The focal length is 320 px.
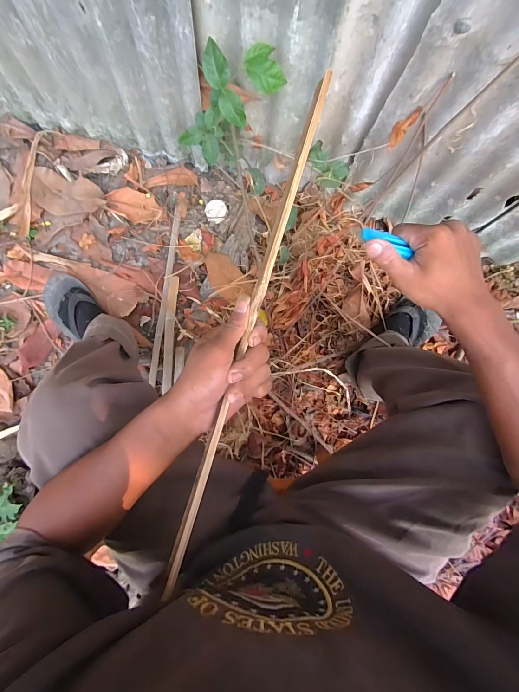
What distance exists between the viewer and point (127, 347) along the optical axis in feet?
2.065

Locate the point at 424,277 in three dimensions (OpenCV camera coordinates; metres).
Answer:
(0.156, -0.066, 0.305)

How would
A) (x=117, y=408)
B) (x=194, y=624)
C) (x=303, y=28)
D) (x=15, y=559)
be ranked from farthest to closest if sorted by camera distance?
1. (x=303, y=28)
2. (x=117, y=408)
3. (x=15, y=559)
4. (x=194, y=624)

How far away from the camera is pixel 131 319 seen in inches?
31.23

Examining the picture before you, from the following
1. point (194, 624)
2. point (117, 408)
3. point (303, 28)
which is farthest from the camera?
point (303, 28)

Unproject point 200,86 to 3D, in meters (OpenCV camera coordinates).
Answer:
(-0.113, -0.499, 0.577)

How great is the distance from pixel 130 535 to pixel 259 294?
12.94 inches

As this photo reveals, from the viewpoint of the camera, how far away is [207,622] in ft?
0.830

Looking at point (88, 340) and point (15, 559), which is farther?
point (88, 340)

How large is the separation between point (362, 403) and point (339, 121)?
641 mm

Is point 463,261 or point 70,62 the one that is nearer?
point 463,261

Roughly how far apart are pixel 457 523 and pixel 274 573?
8.85 inches

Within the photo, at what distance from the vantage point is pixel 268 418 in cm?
77.9

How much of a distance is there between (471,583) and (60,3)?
0.964 m

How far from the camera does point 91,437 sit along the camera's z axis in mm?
355

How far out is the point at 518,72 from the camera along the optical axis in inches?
18.38

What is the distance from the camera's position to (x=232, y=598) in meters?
0.288

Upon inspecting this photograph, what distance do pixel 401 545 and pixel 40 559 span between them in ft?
1.325

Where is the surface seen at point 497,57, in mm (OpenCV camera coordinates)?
(336, -409, 438)

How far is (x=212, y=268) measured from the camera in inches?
30.44

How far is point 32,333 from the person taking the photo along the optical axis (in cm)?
76.8

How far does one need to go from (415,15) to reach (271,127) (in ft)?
0.982

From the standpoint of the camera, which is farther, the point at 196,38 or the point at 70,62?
the point at 70,62
